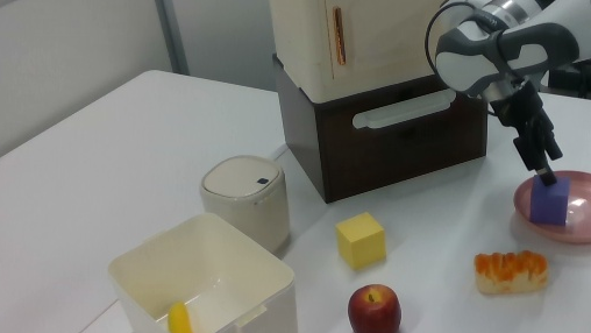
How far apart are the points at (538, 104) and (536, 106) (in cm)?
0.5
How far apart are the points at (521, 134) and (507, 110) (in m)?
0.047
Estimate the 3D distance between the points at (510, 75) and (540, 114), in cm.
31.0
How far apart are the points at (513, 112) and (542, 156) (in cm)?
8.6
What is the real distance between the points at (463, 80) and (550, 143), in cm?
30.7
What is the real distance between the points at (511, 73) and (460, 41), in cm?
9.5
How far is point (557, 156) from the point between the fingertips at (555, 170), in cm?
4.3
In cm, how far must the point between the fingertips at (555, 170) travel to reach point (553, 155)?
4.4
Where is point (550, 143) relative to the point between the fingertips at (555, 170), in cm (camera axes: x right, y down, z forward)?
0.0, -4.6, 2.7
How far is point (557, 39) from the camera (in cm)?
84.9
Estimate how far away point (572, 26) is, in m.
0.839
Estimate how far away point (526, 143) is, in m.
1.126
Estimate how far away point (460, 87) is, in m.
1.023
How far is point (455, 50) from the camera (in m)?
0.992
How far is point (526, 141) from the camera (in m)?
1.124
